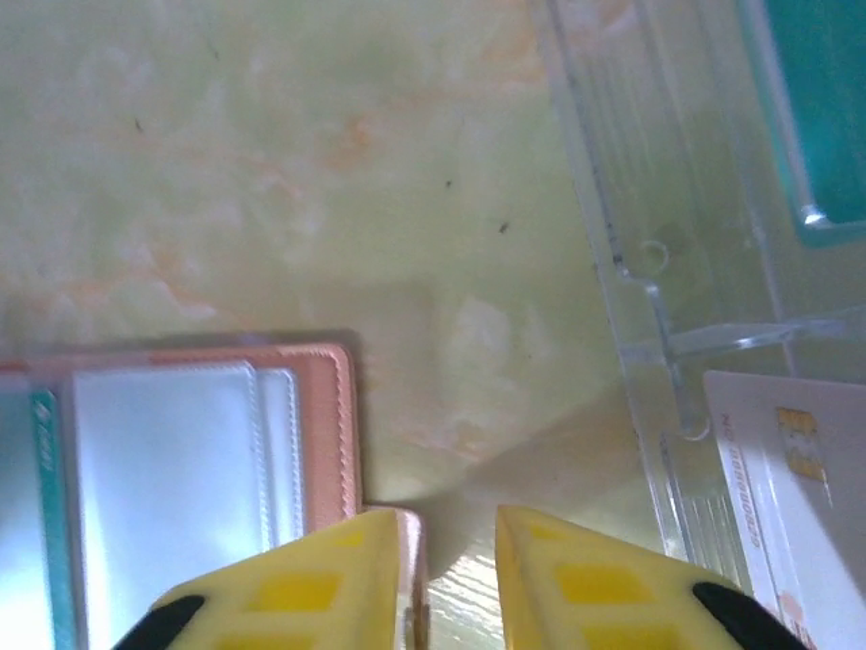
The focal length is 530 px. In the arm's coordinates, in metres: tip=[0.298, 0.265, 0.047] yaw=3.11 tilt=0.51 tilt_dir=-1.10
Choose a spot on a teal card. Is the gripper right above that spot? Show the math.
Teal card: at (819, 109)
Going straight down, the gripper lands at: (482, 479)
Offset right in the picture ≈ 0.058 m
Offset up in the picture ≈ 0.068 m
Picture right, in the arm's axes = (cos(yaw), sin(yaw)) = (cos(3.11), sin(3.11)) = (-1.000, 0.032)
Picture up, in the arm's axes = (-sin(yaw), cos(yaw)) = (-0.032, -1.000)
Move = offset right * picture right + offset up * picture up = 0.058 * (-1.000, 0.032) + 0.068 * (-0.032, -1.000) = (-0.060, -0.066) m
New position = tip + move = (0.298, 0.265) + (-0.060, -0.066) = (0.238, 0.199) m
Length of the move = sqrt((-0.060)^2 + (-0.066)^2) = 0.089 m
Lined up (within 0.02 m)? 0.089 >= 0.02, so no
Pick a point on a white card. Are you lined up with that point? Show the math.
White card: at (792, 488)
Going straight down, the gripper lands at: (482, 479)
Offset right in the picture ≈ 0.058 m
Offset up in the picture ≈ 0.008 m
Picture right, in the arm's axes = (cos(yaw), sin(yaw)) = (cos(3.11), sin(3.11)) = (-1.000, 0.032)
Picture up, in the arm's axes = (-sin(yaw), cos(yaw)) = (-0.032, -1.000)
Move = offset right * picture right + offset up * picture up = 0.058 * (-1.000, 0.032) + 0.008 * (-0.032, -1.000) = (-0.058, -0.006) m
New position = tip + move = (0.298, 0.265) + (-0.058, -0.006) = (0.240, 0.259) m
Length of the move = sqrt((-0.058)^2 + (-0.006)^2) = 0.058 m
Lined up (within 0.02 m)? 0.058 >= 0.02, so no
